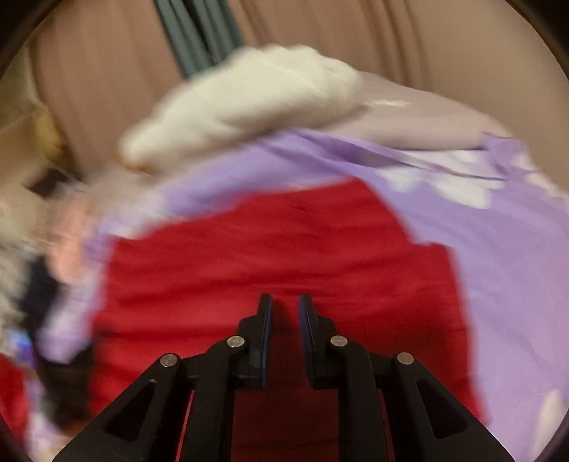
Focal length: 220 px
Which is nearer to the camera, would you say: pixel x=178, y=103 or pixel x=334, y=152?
pixel x=334, y=152

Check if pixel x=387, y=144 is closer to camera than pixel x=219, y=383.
No

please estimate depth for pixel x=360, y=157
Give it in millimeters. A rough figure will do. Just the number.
272

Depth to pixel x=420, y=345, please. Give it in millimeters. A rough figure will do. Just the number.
108

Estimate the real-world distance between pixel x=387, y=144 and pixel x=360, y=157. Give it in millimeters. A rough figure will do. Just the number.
59

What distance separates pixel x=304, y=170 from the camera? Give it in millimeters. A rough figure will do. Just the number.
290

